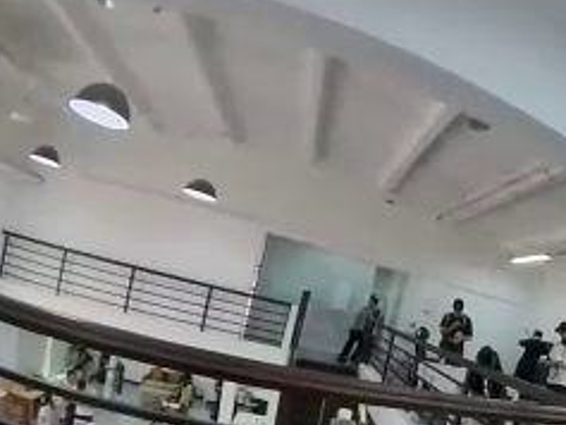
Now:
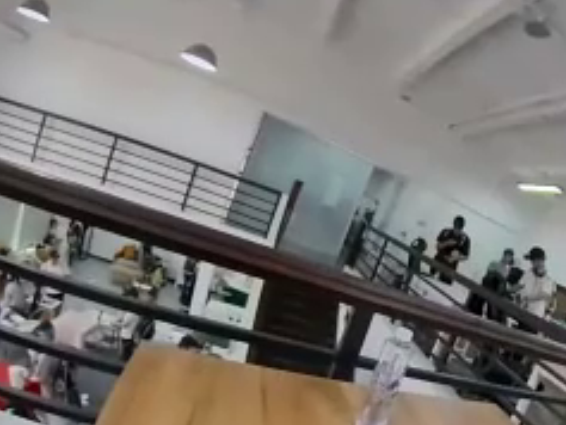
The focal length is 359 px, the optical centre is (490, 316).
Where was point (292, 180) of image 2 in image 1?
[300, 291]
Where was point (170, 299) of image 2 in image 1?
[199, 412]
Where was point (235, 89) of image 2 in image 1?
[237, 215]
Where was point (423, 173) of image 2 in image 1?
[421, 264]
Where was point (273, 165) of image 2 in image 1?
[282, 279]
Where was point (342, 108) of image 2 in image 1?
[336, 219]
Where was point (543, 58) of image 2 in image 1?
[499, 143]
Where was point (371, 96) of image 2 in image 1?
[360, 204]
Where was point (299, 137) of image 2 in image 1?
[303, 250]
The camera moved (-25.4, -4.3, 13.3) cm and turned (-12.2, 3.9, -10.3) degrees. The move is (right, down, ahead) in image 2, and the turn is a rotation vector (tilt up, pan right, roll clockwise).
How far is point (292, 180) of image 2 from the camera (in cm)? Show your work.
Same point in image 1: (300, 291)
Lens distortion: too large to triangulate
Depth by eye: about 530.1 cm
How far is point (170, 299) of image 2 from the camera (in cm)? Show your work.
Same point in image 1: (199, 412)
Lens distortion: too large to triangulate
Depth by eye: about 461.6 cm
